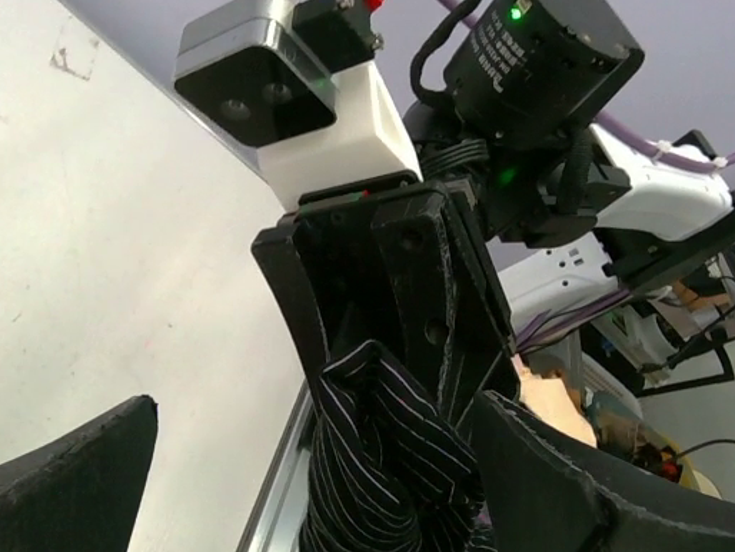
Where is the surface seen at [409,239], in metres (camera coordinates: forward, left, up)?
(0.182, -0.014, 0.012)

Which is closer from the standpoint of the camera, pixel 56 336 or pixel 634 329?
pixel 56 336

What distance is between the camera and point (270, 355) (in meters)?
0.639

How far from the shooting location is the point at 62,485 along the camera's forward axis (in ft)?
0.301

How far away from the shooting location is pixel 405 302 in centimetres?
19.1

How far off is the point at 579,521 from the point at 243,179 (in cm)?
74.2

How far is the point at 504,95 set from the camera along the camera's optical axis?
232 mm

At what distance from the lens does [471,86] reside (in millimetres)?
240

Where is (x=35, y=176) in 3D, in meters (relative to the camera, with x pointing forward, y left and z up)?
(0.549, 0.335, 0.100)

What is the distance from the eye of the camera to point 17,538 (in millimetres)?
78

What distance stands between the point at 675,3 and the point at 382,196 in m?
0.612

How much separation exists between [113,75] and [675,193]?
2.148 ft

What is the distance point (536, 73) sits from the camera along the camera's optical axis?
0.221m

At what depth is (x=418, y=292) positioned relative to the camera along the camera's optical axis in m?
0.188

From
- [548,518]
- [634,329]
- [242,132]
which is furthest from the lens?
[634,329]

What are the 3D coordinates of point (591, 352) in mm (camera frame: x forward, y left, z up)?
(1442, -574, -197)

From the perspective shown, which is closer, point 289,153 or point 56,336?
point 289,153

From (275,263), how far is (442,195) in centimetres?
6.4

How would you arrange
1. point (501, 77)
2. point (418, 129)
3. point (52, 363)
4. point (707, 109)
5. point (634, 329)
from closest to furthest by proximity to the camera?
point (501, 77) → point (418, 129) → point (52, 363) → point (707, 109) → point (634, 329)

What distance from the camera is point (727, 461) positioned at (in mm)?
2307

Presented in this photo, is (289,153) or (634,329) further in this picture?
(634,329)

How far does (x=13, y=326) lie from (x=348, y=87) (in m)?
0.412

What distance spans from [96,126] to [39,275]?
0.226 meters
